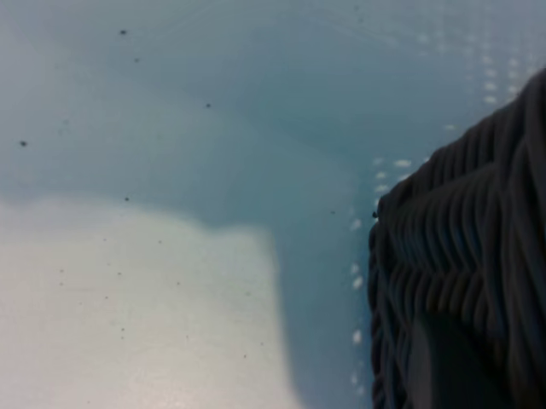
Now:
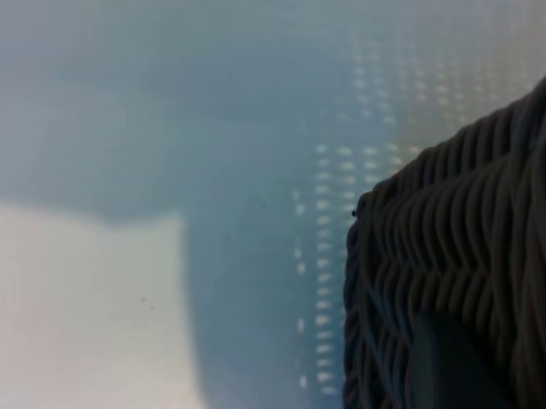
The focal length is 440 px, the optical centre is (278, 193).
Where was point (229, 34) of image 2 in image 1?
out of view
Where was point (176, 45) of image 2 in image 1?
out of view
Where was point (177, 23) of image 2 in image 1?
out of view
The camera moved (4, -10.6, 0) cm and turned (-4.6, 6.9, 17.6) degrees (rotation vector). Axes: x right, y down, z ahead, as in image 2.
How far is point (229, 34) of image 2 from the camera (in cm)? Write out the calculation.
In image 1: out of view, so can't triangulate
Estimated depth ≈ 16.2 cm
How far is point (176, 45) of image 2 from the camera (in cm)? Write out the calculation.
In image 1: out of view, so can't triangulate
Estimated depth ≈ 15.5 cm
